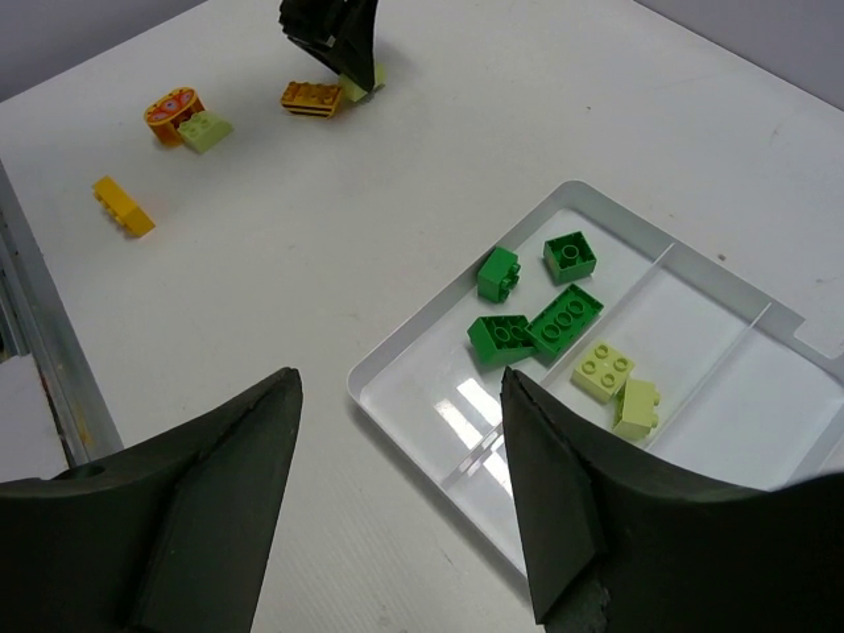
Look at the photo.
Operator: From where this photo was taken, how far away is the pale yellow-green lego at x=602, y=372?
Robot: ~14.7 inches
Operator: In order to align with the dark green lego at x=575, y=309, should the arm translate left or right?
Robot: right
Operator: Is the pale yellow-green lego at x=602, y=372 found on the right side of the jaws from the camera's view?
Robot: yes
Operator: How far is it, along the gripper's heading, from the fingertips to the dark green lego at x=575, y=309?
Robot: ~7.4 inches
